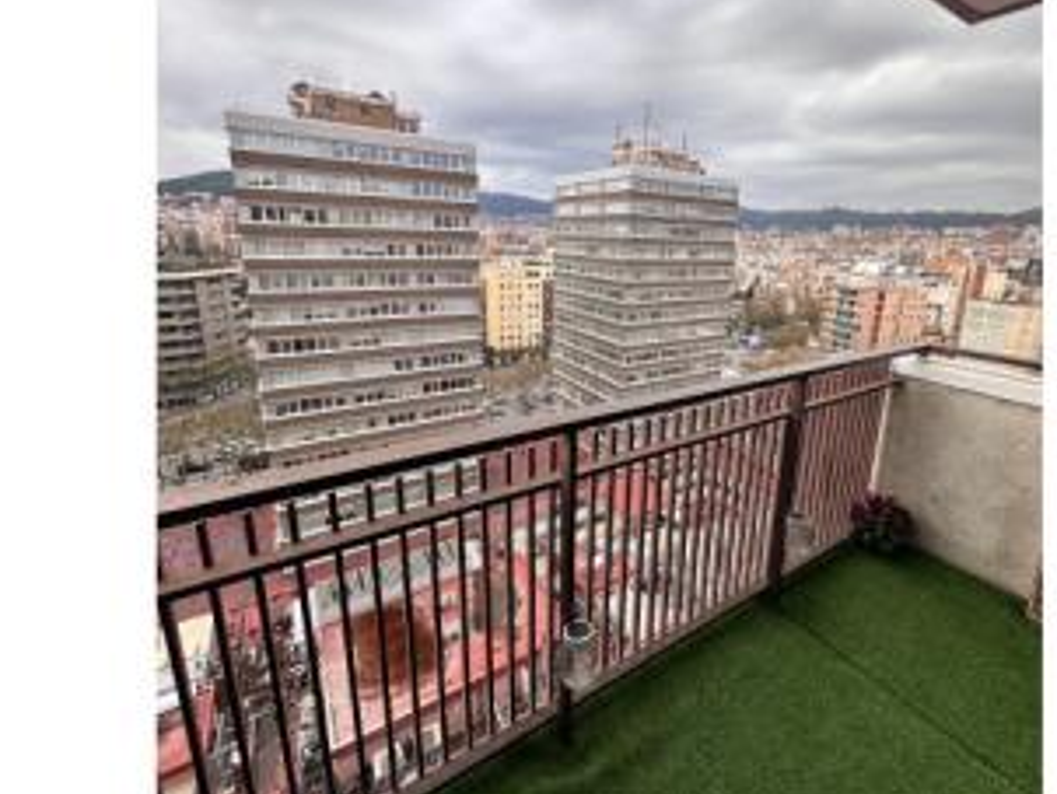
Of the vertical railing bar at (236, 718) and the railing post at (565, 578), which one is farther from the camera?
railing post
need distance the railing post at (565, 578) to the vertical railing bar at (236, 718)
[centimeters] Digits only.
101.9
